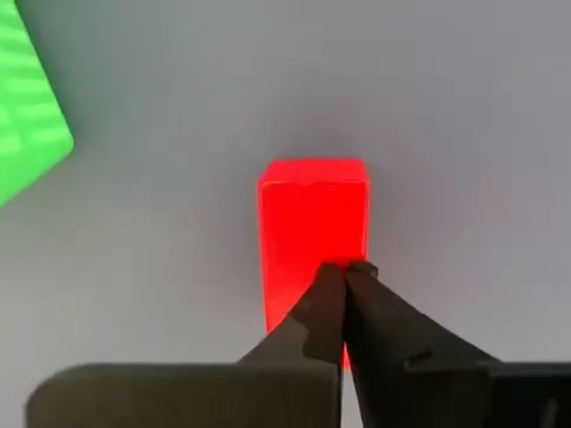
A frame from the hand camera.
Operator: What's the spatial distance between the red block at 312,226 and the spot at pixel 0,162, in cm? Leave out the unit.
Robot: 8
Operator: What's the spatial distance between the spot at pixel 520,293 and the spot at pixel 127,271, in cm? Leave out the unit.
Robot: 15
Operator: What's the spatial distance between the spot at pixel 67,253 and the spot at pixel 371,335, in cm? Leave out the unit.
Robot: 13
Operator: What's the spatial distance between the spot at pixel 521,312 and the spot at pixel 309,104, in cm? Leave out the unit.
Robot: 11
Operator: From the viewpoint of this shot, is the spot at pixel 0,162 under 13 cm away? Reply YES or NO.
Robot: YES
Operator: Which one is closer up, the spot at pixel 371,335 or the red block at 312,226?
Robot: spot at pixel 371,335
